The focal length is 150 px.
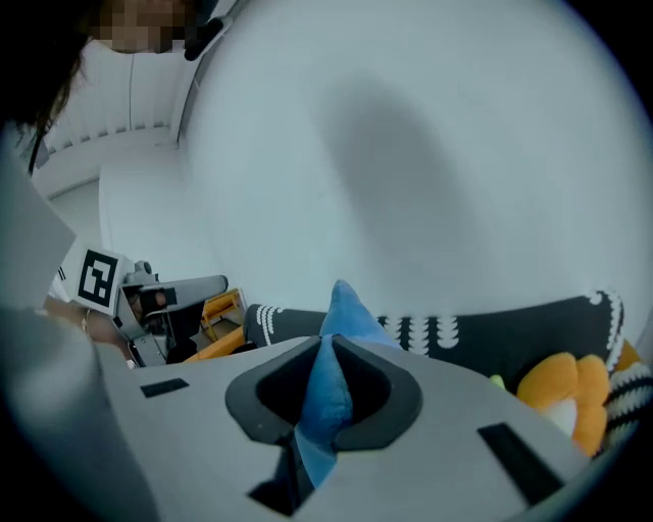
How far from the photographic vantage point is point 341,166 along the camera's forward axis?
0.382 m

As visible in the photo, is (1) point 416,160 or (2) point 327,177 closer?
(1) point 416,160

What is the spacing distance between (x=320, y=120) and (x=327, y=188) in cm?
21.4

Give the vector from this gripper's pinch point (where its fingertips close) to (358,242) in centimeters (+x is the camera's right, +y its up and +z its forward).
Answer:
(9.0, 10.3, 31.2)

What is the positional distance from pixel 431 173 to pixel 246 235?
809 millimetres

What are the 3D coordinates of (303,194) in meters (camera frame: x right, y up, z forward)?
(-0.082, 0.217, 0.480)

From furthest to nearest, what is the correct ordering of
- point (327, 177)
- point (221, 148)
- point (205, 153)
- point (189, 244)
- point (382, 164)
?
1. point (189, 244)
2. point (205, 153)
3. point (221, 148)
4. point (327, 177)
5. point (382, 164)

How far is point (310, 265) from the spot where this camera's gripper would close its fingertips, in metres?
0.447

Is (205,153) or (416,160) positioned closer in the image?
(416,160)

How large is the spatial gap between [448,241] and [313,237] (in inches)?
15.05

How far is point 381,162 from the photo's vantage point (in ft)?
1.059

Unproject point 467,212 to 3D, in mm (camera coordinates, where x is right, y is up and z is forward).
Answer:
(290, 99, 249)

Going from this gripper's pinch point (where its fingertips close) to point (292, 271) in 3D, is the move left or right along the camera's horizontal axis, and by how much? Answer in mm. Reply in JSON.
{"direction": "left", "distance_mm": 139}

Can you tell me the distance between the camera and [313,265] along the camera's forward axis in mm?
539

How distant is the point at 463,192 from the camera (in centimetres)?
24.2

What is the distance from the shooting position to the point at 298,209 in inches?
20.14

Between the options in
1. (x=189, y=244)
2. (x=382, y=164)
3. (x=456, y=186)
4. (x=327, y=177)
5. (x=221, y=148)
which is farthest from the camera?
(x=189, y=244)

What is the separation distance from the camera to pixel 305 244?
21.15 inches

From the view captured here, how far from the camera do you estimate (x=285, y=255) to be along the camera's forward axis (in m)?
0.619

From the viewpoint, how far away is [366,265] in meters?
0.424

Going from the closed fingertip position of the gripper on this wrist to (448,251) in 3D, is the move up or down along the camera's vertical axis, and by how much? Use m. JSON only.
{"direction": "up", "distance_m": 0.073}

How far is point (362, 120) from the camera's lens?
12.12 inches

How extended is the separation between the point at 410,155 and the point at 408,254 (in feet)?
0.754

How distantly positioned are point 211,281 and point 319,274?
15.11 inches

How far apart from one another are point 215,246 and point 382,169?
1235 mm

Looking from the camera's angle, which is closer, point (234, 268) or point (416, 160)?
point (416, 160)

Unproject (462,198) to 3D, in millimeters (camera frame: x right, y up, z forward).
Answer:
(277, 128, 247)
